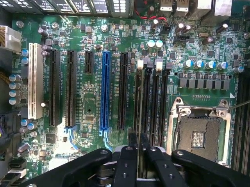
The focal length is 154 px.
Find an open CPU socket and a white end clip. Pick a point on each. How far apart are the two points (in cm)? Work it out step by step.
Open CPU socket: pixel (199, 134), depth ≈ 18.6 cm
White end clip: pixel (140, 65), depth ≈ 16.7 cm
Gap in the image plane ≈ 10.9 cm
Depth gap = 18.6 - 16.7 = 1.9 cm
Distance = √(gap in the image plane² + depth gap²) = √(10.9² + 1.9²) = 11.1 cm
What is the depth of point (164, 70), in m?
0.173
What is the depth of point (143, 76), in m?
0.179
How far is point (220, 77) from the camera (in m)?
0.183
